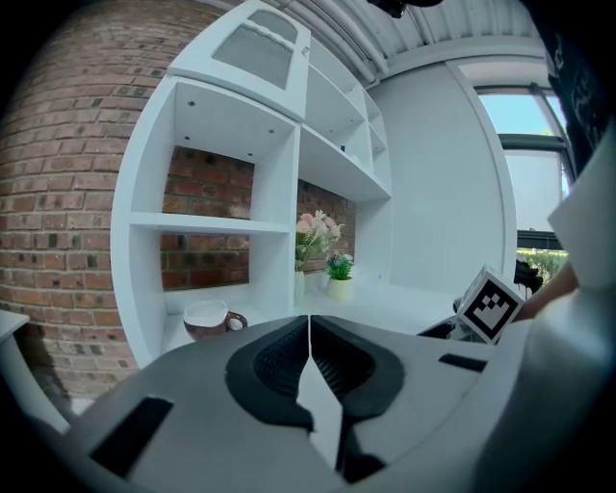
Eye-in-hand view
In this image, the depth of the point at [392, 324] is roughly 350 millimetres.
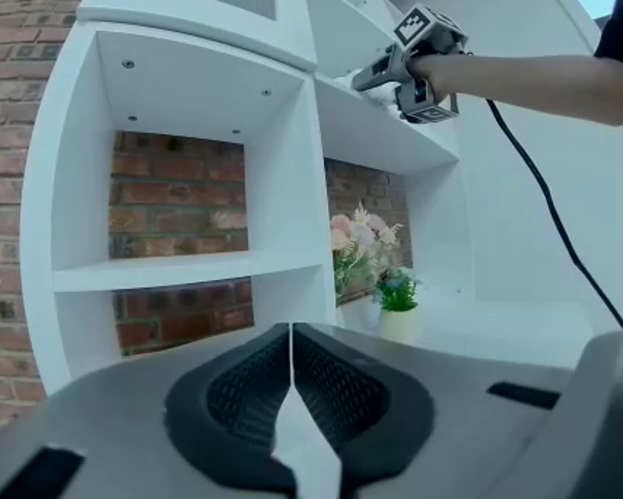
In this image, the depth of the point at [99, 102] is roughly 158 millimetres.
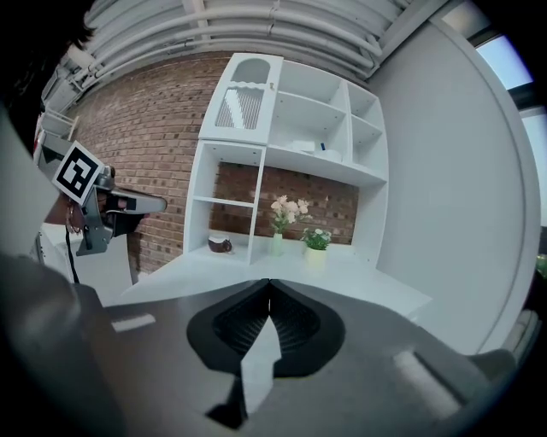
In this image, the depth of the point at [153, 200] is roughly 181 millimetres.
